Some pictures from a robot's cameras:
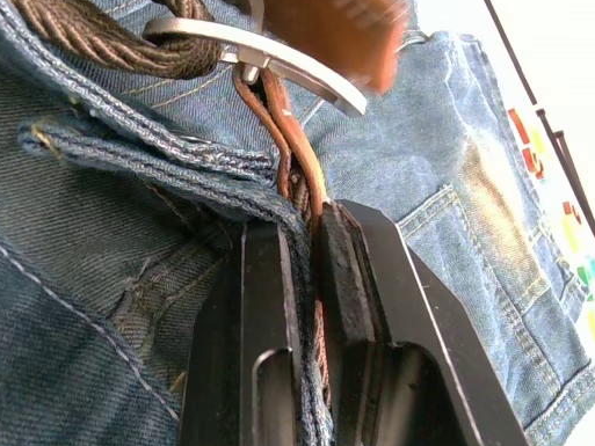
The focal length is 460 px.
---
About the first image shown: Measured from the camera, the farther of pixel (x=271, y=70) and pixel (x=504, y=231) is pixel (x=504, y=231).
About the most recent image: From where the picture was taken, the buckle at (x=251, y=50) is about eight centimetres away.
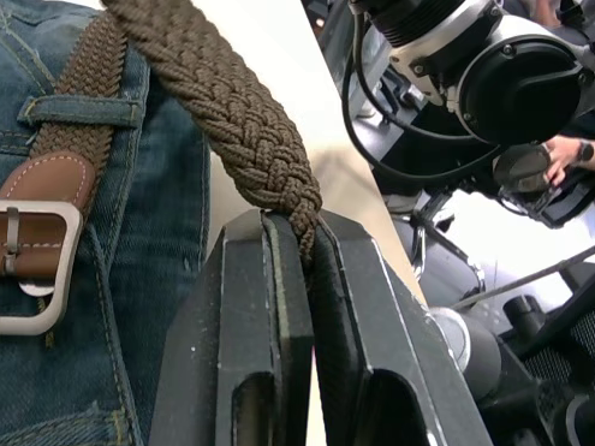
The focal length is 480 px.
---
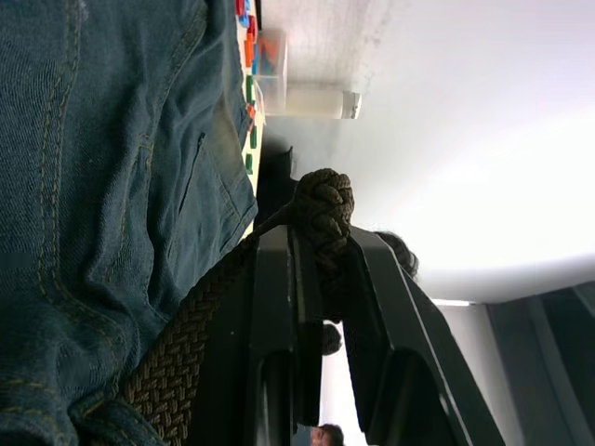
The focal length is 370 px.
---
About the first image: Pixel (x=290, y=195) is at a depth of nine centimetres.
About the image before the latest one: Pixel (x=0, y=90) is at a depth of twenty-two centimetres.
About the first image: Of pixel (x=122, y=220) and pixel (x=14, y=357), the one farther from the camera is pixel (x=122, y=220).
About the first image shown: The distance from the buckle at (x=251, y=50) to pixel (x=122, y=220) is five centimetres.
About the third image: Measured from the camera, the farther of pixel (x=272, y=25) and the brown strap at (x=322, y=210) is pixel (x=272, y=25).
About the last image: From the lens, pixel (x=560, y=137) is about ninety-three centimetres away.
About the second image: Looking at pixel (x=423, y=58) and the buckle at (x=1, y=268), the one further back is pixel (x=423, y=58).
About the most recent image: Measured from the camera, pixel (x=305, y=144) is one hundred one centimetres away.
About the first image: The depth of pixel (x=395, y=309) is six centimetres.
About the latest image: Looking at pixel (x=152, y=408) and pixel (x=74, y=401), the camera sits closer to pixel (x=152, y=408).
